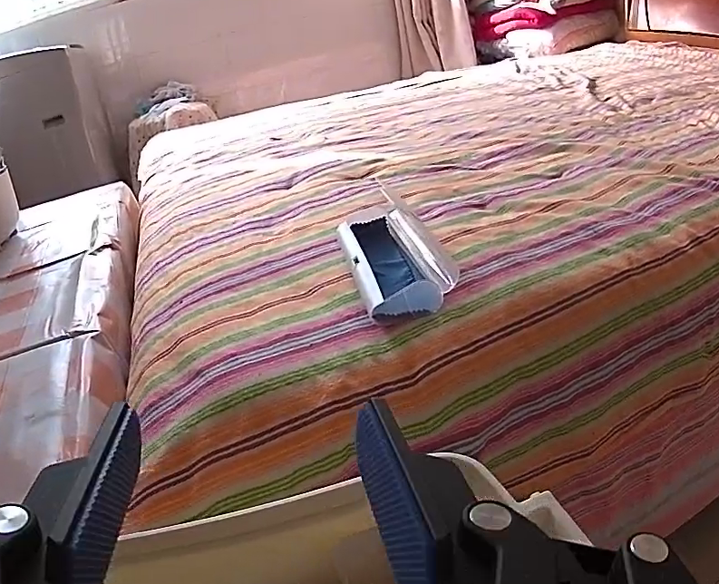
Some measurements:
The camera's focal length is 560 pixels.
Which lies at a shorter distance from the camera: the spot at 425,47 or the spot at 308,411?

The spot at 308,411.

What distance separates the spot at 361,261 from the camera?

Its depth is about 44.4 cm.

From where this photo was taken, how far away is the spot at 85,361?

It's roughly 41.9 cm from the lens.

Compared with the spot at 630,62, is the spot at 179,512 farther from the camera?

No

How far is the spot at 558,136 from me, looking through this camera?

That's 77.9 cm.

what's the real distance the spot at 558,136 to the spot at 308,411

Around 63.1 cm, point to point.

